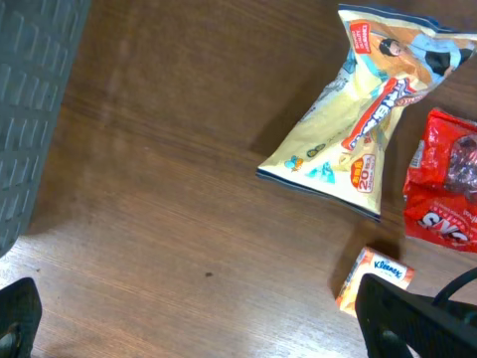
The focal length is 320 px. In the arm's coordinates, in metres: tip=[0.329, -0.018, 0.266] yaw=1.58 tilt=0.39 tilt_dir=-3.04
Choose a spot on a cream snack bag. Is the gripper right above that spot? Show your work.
Cream snack bag: at (408, 53)
Where the gripper would land: (208, 192)
Gap right in the image ≈ 0.165 m
Gap up in the image ≈ 0.127 m
Image right, in the arm's axes = (cos(yaw), sin(yaw)) = (cos(1.58), sin(1.58)) = (-0.009, 1.000)
Image up, in the arm's axes = (-sin(yaw), cos(yaw)) = (-1.000, -0.009)
Move = gap right * image right + gap up * image up = 0.165 * (-0.009, 1.000) + 0.127 * (-1.000, -0.009) = (-0.128, 0.164) m
Target = tip + move = (0.329, -0.018) + (-0.128, 0.164) = (0.201, 0.146) m
Length of the move = sqrt((-0.128)^2 + 0.164^2) = 0.208 m
Lined up (within 0.02 m)? 0.208 >= 0.02, so no
